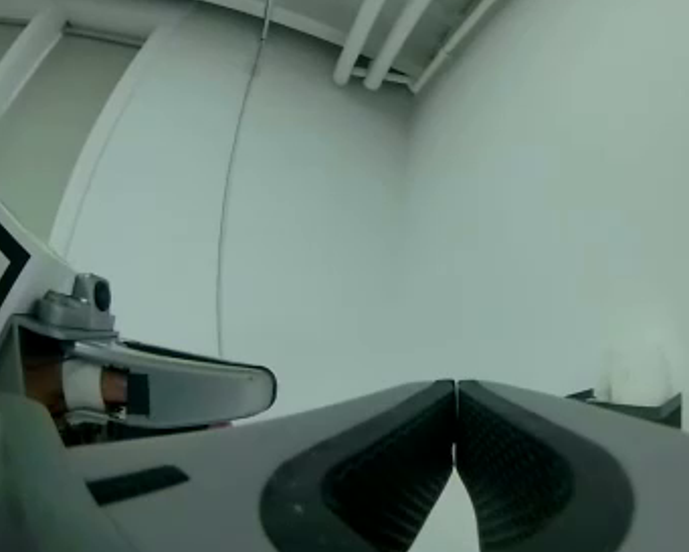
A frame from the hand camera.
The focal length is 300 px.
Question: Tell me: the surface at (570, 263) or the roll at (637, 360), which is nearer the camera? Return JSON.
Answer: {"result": "roll at (637, 360)"}

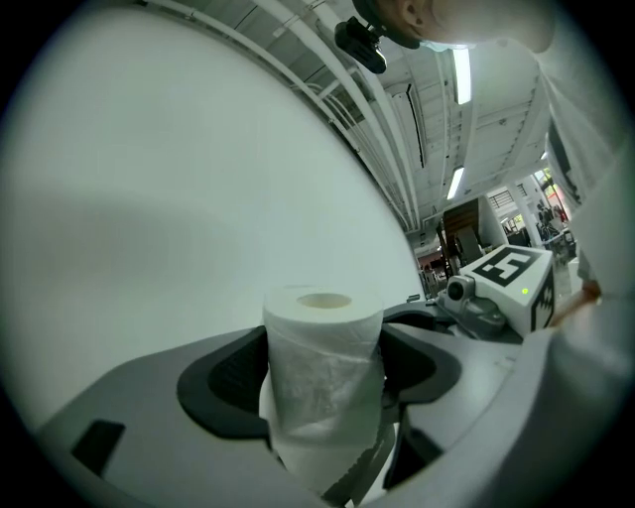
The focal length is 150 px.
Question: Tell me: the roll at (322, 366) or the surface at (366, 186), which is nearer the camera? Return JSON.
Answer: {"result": "roll at (322, 366)"}

